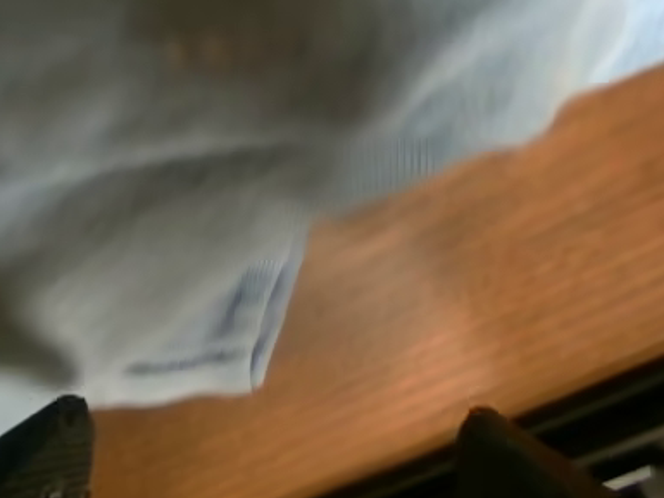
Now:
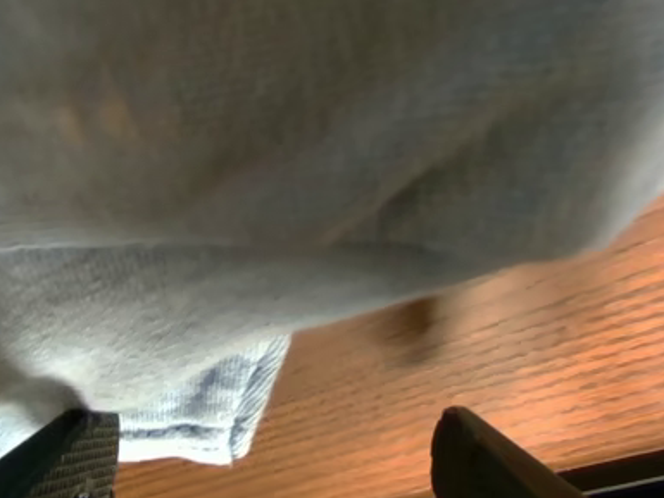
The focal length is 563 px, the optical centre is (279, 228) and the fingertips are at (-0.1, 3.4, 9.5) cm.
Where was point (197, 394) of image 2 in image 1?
[225, 315]
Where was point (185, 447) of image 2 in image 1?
[211, 377]
